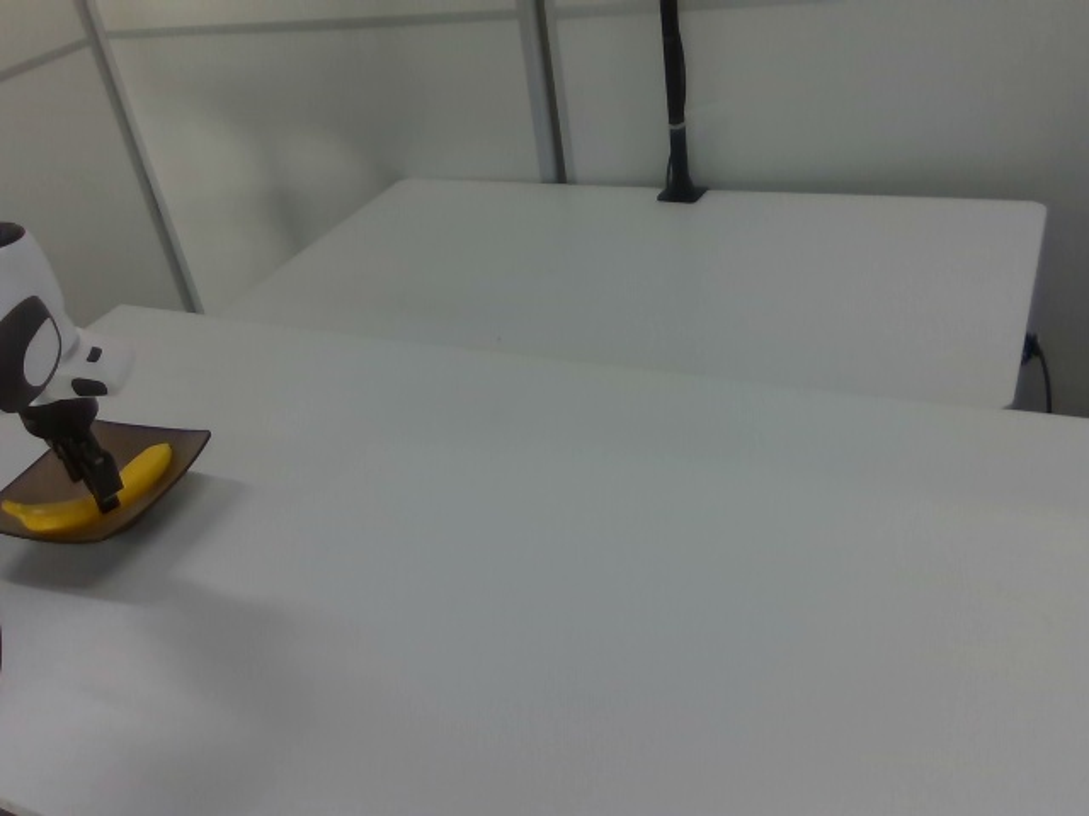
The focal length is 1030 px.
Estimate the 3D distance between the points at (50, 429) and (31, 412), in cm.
2.7
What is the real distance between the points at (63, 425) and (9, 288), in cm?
18.9
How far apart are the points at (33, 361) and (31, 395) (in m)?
0.032
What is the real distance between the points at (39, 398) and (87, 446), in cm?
8.6
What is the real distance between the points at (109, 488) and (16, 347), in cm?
26.1
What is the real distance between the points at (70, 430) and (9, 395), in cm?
17.1
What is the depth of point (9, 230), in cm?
93.9
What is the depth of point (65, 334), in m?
1.013
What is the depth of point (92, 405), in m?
1.085
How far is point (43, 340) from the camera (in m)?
0.934
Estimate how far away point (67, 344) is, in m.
1.016
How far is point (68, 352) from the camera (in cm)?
101.8
